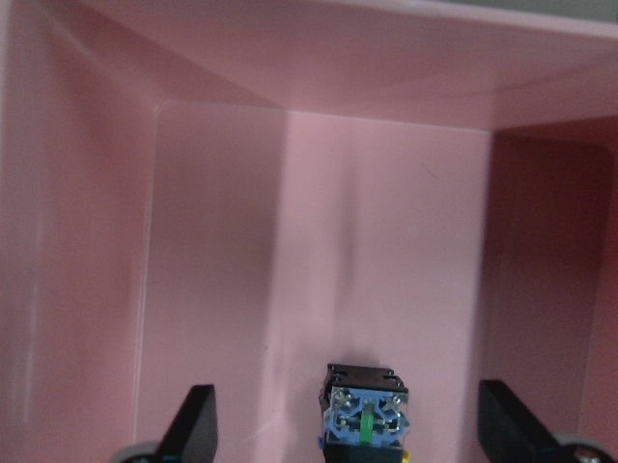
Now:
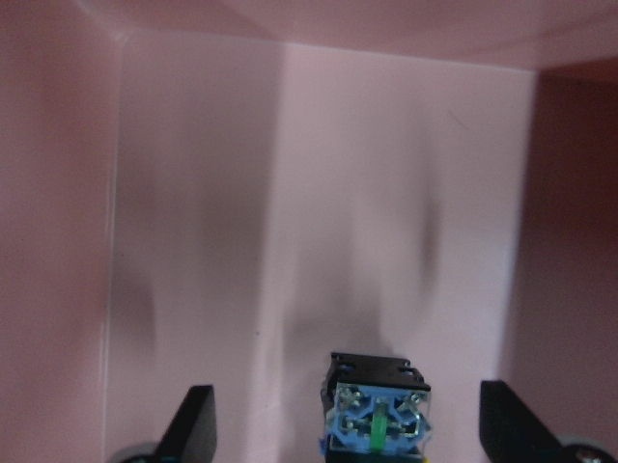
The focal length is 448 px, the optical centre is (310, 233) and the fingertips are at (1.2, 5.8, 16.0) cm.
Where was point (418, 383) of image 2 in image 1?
[399, 387]
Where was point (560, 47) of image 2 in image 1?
[512, 112]
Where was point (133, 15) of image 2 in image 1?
[167, 91]
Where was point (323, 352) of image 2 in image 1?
[322, 364]
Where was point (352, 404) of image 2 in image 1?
[344, 404]
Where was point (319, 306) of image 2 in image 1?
[317, 325]
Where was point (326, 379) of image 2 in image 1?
[323, 386]
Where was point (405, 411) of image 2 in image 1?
[388, 410]
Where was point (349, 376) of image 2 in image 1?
[341, 381]
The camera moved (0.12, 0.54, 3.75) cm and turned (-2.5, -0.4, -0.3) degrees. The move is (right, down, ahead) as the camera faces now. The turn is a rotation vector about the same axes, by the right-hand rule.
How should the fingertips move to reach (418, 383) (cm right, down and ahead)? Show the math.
Match in image 1: (399, 387)
Lens distortion: small
Without the rotation = (399, 387) rotated by (2.5, 0.4, 0.3) degrees = (400, 366)
Disparity in x = 400 - 418 = -18 px
Pixels from centre = 400 - 310 = 90 px
Depth = (focal length * move right - pixels from centre * move ahead) / disparity = (448 * 0.12 - 90 * 3.75) / (-18) = (53.76 - 337.5) / (-18) = -283.74 / (-18) = 15.8 cm
Right of the camera = (x - centre x) * depth / focal length = (418 - 310) * 15.8 / 448 = 3.8 cm
Down from the camera = (y - centre y) * depth / focal length = (383 - 233) * 15.8 / 448 = 5.3 cm
From the fingertips = (right, down, depth) - fingertips = (3.8, 5.3, 15.8) - (1.2, 5.8, 16.0) = (2.6, -0.5, -0.2) cm
If I closed now, would that point be between the fingertips? maybe
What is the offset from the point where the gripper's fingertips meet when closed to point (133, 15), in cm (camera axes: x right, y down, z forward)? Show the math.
Match in image 1: (167, 91)
Lens distortion: small
Without the rotation = (167, 91) rotated by (2.5, 0.4, 0.3) degrees = (169, 69)
Disparity in y = 69 - 15 = 54 px
Pixels from centre = 69 - 233 = -164 px
Depth = (focal length * move down - pixels from centre * move ahead) / disparity = (448 * 0.54 - (-164) * 3.75) / 54 = (241.92 - (-615)) / 54 = 856.92 / 54 = 15.9 cm
Right of the camera = (x - centre x) * depth / focal length = (133 - 310) * 15.9 / 448 = -6.3 cm
Down from the camera = (y - centre y) * depth / focal length = (15 - 233) * 15.9 / 448 = -7.7 cm
From the fingertips = (right, down, depth) - fingertips = (-6.3, -7.7, 15.9) - (1.2, 5.8, 16.0) = (-7.5, -13.5, -0.1) cm
If I closed now, would that point be between the fingertips? no
